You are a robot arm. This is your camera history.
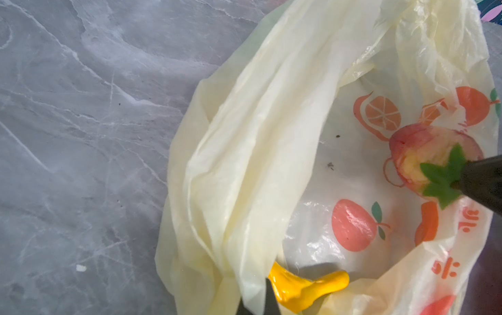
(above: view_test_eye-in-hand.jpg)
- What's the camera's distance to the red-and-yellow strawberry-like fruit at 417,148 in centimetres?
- Close to 17.6 centimeters.
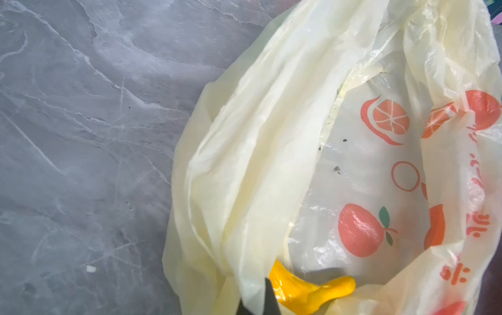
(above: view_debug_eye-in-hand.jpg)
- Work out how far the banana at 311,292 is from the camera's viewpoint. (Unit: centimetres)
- It's roughly 15.5 centimeters from the lens.
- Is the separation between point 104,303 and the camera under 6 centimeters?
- no
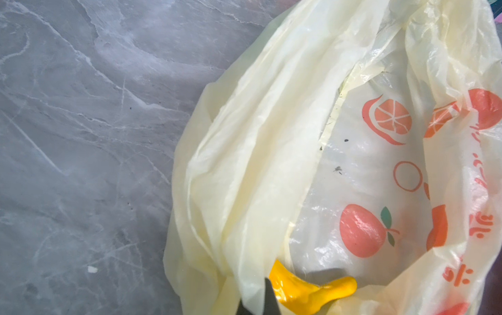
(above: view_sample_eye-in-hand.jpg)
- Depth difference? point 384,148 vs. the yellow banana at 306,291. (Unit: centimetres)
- Just about 7.6 centimeters.
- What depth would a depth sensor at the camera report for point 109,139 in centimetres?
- Somewhere near 18.6 centimeters.
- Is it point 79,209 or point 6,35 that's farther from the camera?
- Point 6,35 is more distant.
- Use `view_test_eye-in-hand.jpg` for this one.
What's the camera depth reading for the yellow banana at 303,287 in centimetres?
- Close to 16.3 centimeters.
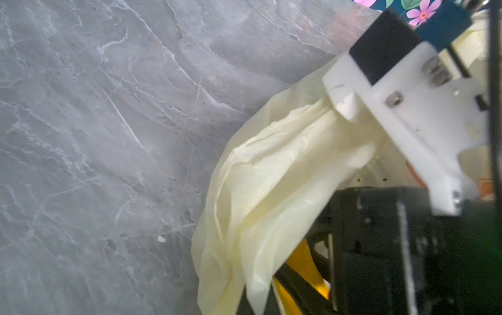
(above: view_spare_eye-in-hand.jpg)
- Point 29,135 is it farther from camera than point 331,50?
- no
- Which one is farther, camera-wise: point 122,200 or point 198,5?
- Point 198,5, by depth.
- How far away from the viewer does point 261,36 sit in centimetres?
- 28.5 centimeters or so.
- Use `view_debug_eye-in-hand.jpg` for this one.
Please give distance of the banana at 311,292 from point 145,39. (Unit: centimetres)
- They're about 25.7 centimeters apart.
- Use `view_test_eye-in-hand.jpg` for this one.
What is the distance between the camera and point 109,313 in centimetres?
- Maybe 14.1 centimeters.
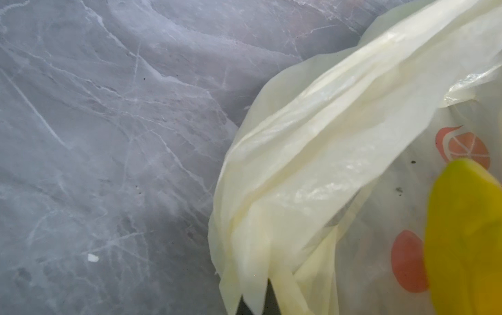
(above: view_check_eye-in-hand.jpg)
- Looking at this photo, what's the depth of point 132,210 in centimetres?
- Its depth is about 14.5 centimeters.
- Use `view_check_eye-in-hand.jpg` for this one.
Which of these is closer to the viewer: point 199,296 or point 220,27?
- Pretty sure it's point 199,296.
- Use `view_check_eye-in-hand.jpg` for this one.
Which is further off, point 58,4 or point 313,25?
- That would be point 313,25.
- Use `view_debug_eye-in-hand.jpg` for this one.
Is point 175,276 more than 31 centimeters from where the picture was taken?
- no
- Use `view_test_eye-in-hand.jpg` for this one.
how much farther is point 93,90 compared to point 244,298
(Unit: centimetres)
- About 12.0 centimeters.
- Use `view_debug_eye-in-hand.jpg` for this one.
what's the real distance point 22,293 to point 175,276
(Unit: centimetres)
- Around 8.3 centimeters, point to point.
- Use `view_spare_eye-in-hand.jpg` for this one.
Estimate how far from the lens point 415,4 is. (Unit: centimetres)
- Looks like 41.9 centimeters.
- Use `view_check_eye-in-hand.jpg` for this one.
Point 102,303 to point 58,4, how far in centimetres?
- 20.3 centimeters or so.
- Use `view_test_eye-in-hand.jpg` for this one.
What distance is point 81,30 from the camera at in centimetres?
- It's roughly 22.0 centimeters from the lens.
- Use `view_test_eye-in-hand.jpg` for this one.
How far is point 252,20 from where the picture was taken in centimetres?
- I'd estimate 28.8 centimeters.
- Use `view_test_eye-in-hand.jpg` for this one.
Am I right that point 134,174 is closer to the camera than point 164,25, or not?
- yes
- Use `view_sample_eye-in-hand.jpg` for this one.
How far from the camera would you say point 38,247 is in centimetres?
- The camera is 14.8 centimeters from point 38,247.
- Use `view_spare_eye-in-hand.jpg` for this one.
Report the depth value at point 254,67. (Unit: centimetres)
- I'd say 25.7 centimeters.
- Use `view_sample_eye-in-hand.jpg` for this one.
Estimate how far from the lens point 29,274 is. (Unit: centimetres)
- About 14.2 centimeters from the camera.
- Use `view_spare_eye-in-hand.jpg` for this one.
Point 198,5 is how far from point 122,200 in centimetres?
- Approximately 22.9 centimeters.
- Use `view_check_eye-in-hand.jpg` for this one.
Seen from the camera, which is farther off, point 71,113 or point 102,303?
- The farther one is point 71,113.
